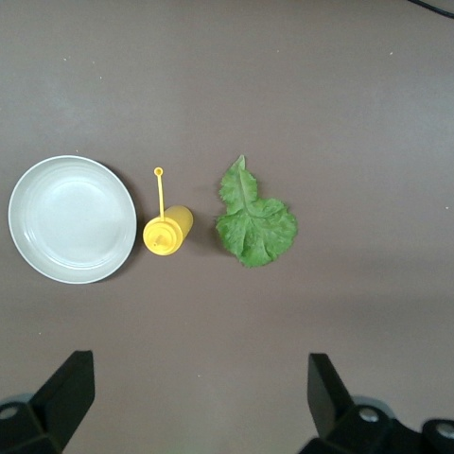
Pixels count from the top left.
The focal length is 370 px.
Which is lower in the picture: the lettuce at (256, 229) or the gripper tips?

the gripper tips

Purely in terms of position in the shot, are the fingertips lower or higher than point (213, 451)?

higher

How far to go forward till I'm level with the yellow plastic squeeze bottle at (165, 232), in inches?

10.5 in

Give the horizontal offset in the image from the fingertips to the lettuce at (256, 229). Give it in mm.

58 mm right

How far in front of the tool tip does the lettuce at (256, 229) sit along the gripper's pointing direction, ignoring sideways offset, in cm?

40.6 cm

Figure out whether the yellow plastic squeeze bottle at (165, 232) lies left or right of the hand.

left

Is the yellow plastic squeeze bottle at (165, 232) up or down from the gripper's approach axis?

up

